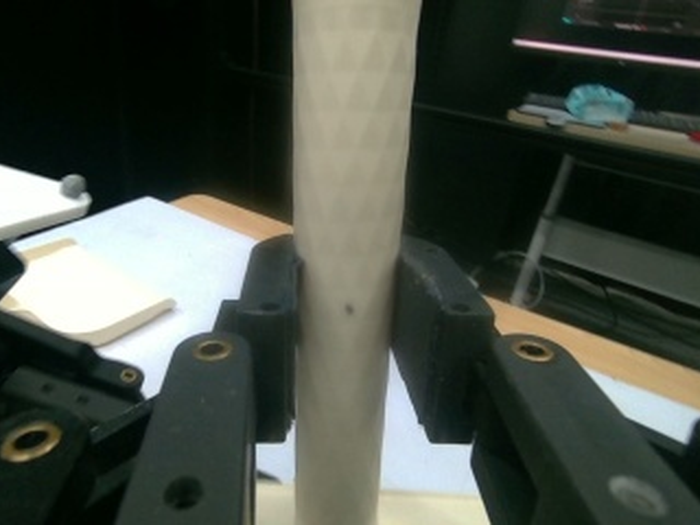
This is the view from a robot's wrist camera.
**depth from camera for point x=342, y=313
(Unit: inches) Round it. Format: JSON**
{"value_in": 4}

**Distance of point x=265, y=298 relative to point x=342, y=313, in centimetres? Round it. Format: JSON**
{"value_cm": 2}

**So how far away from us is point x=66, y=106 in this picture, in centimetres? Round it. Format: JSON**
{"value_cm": 109}

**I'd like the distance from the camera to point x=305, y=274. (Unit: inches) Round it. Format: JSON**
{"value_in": 4}

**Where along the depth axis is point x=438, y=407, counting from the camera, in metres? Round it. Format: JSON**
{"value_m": 0.08}

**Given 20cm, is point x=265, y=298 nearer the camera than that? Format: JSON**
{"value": true}

